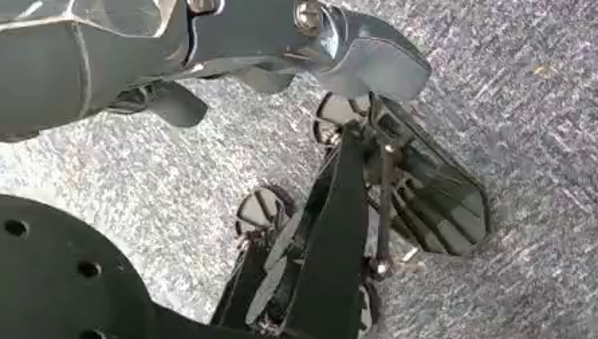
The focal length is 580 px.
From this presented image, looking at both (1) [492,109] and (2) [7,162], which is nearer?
(1) [492,109]

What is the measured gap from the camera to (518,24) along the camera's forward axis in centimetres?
58.0

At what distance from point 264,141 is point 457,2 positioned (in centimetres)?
29.3

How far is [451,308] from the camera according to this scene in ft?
2.184

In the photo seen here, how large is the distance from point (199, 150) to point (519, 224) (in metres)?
0.448

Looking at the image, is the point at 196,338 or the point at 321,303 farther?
the point at 321,303

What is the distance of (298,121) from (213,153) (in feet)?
0.501

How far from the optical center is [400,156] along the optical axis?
0.631 metres

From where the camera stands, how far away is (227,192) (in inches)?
32.45

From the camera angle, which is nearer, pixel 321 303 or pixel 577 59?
pixel 321 303

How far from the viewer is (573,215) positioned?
578 millimetres

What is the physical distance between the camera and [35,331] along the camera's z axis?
19.2 centimetres

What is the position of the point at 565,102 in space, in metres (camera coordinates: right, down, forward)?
(0.253, -0.063, 0.567)

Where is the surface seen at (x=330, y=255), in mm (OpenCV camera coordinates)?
(22, 63, 417)

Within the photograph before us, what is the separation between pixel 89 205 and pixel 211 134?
337 millimetres

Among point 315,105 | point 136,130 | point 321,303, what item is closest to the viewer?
point 321,303

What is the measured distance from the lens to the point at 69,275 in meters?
0.217

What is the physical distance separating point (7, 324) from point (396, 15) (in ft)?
1.783

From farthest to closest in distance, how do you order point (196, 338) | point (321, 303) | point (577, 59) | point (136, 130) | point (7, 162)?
point (7, 162), point (136, 130), point (577, 59), point (321, 303), point (196, 338)

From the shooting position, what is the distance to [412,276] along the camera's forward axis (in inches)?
27.02

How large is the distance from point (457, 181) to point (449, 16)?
16.9 centimetres

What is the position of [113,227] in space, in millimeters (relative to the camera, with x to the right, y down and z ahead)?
(-325, 101, 986)

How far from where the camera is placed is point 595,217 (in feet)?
1.861
